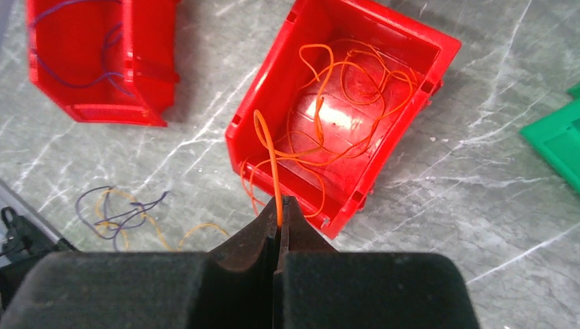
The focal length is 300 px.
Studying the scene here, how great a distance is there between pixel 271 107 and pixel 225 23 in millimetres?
133

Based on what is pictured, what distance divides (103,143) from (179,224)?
0.497 feet

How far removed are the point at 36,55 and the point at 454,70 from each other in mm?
399

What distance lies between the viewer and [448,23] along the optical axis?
0.26m

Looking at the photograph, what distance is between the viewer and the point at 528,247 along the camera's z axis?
250 mm

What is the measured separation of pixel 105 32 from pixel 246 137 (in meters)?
0.26

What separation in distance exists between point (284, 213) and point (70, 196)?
1.411ft

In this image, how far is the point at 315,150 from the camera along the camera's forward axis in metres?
0.30

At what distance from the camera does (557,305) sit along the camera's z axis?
0.809 ft

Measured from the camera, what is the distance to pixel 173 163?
0.36 metres

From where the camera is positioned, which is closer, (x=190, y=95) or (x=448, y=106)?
(x=448, y=106)

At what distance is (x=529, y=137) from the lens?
0.22 meters

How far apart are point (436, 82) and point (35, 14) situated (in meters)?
0.37

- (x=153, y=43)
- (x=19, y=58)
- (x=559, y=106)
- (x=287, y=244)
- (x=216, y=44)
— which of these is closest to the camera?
(x=287, y=244)

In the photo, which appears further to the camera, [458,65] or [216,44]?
[216,44]

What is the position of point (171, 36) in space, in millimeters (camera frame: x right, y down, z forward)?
(-135, -146, 339)

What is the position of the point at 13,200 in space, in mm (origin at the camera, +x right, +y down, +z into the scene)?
(-418, 55, 452)

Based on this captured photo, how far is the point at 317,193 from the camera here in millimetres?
288

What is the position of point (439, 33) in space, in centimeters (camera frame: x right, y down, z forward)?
(9.8, -8.6, 19.2)

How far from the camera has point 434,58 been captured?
20.6 centimetres

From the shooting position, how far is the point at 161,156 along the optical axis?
36.3cm

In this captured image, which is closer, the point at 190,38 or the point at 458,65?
the point at 458,65

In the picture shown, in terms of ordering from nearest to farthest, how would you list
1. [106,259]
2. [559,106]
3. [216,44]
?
[106,259] < [559,106] < [216,44]
